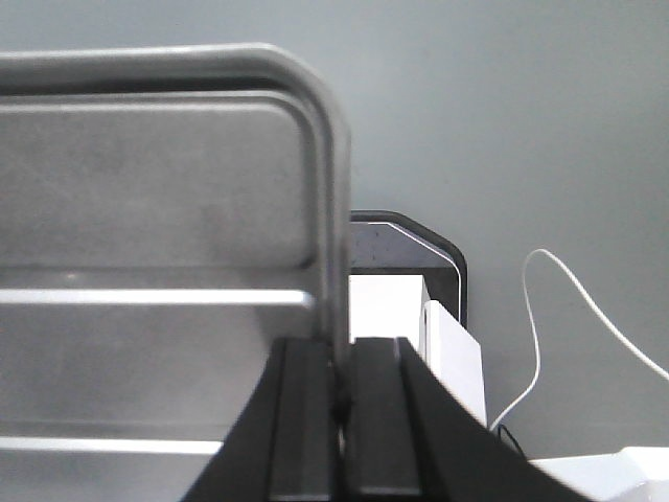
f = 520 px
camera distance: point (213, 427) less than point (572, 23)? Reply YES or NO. YES
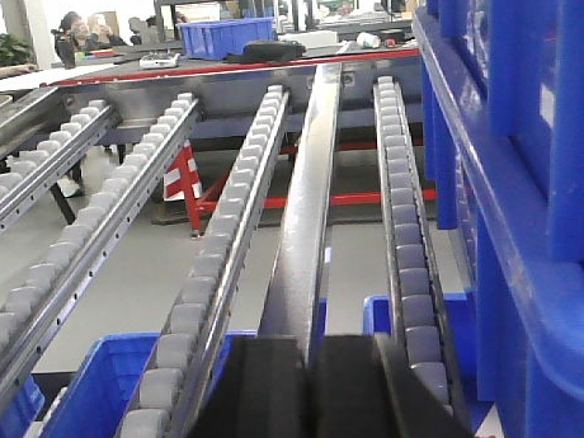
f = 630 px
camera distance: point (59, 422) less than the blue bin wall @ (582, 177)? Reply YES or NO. NO
